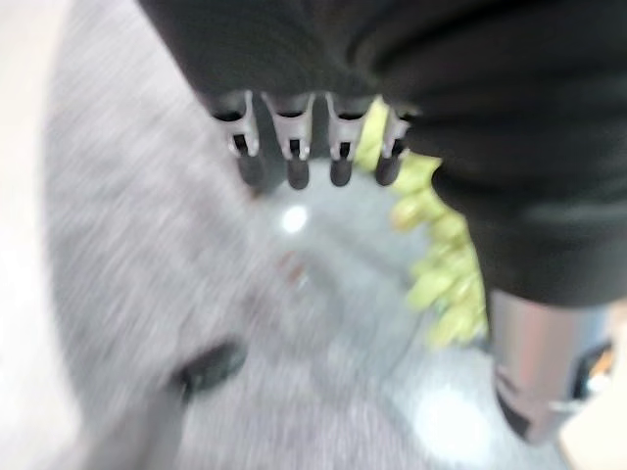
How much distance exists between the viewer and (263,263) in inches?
26.12

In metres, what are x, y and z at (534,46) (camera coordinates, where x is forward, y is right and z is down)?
(0.039, 0.028, -0.027)

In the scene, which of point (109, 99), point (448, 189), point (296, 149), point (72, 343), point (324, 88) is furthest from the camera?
point (109, 99)

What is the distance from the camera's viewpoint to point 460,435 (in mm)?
673

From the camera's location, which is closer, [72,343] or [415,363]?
[72,343]

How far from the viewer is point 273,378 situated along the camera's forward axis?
0.61 meters

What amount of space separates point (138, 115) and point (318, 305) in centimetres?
57.8

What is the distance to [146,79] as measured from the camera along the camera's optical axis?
70.3 cm

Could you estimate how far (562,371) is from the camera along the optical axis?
0.05 m

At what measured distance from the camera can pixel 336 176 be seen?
0.524 ft

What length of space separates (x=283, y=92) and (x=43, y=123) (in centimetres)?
81.1

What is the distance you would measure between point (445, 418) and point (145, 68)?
1041 millimetres

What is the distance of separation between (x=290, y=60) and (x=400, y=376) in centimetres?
70.6

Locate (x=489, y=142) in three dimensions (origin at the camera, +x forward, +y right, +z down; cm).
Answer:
(4.9, 2.7, -1.8)

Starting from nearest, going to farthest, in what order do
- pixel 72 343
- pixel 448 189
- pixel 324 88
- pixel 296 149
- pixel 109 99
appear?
1. pixel 448 189
2. pixel 324 88
3. pixel 296 149
4. pixel 72 343
5. pixel 109 99

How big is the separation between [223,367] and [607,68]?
2.007 ft

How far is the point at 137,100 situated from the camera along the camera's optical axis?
68.6 centimetres

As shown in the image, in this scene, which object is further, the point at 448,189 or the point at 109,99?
the point at 109,99

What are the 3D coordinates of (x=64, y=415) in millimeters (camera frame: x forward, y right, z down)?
(522, -437, 278)

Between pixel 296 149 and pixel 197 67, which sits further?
pixel 296 149

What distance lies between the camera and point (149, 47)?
722 mm

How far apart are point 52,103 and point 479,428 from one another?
3.812 feet

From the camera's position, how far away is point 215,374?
1.803 feet
